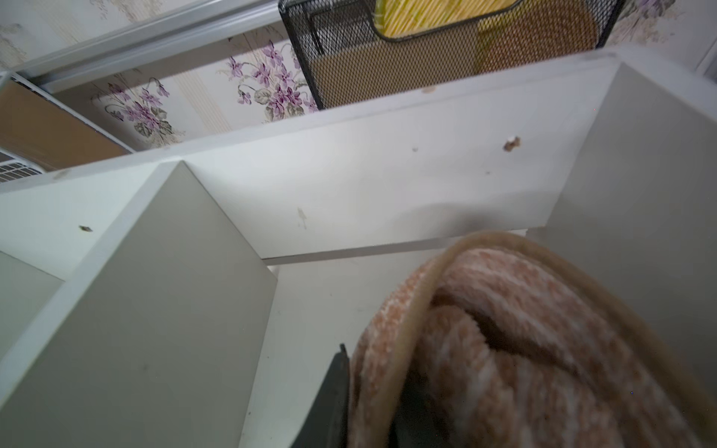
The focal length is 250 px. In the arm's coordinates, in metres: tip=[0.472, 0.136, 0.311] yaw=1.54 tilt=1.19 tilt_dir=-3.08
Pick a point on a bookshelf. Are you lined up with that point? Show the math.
Bookshelf: at (388, 174)
Where the gripper would land if lowered straight down: (361, 366)
Gap right in the picture: about 0.019 m
Gap up in the picture: about 0.076 m
Picture right, in the arm's axes = (cos(yaw), sin(yaw)) = (cos(1.54), sin(1.54)) = (0.031, 1.000)
Picture up, in the arm's axes = (-sin(yaw), cos(yaw)) = (-1.000, 0.031)
Move = gap right * picture right + gap up * picture up = 0.019 * (0.031, 1.000) + 0.076 * (-1.000, 0.031) = (-0.075, 0.021) m
New position = tip + move = (0.472, 0.136) + (-0.075, 0.021) = (0.397, 0.157) m
Distance to move = sqrt((-0.075)^2 + 0.021^2) = 0.078 m
Lined up (within 0.02 m)? 0.078 >= 0.02, so no
